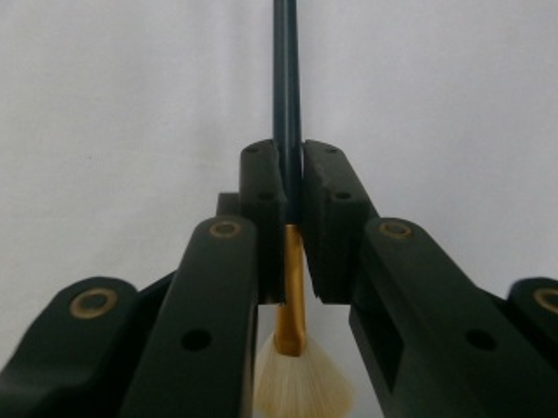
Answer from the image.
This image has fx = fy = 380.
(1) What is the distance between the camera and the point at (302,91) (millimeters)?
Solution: 140 millimeters.
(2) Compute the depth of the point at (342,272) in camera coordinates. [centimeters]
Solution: 8.9 centimeters.
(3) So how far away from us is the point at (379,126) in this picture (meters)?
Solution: 0.142 meters.
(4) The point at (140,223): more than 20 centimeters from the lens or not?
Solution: Nope.
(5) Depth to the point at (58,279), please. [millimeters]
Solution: 123 millimeters.
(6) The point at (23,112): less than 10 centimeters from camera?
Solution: Nope.
